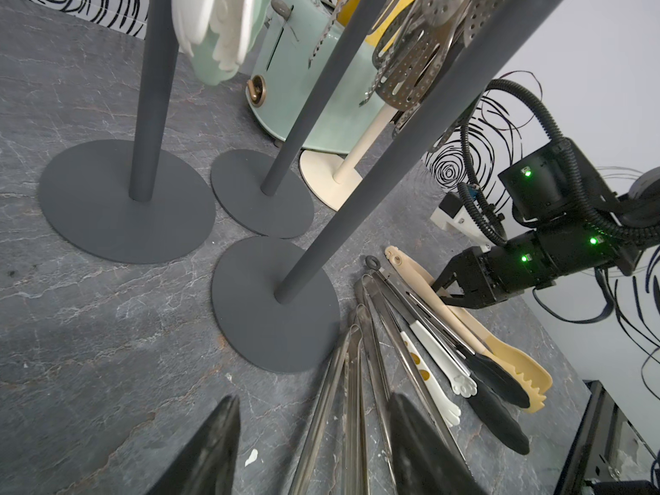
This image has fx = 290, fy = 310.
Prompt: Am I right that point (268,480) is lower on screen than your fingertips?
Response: Yes.

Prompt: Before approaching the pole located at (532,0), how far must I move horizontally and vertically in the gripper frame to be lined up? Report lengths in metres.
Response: Move the gripper 0.089 m to the right and 0.118 m up.

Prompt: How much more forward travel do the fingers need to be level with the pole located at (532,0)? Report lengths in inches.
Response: Still 3.2 in.

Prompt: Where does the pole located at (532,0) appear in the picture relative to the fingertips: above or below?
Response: The pole located at (532,0) appears above the fingertips in the picture.

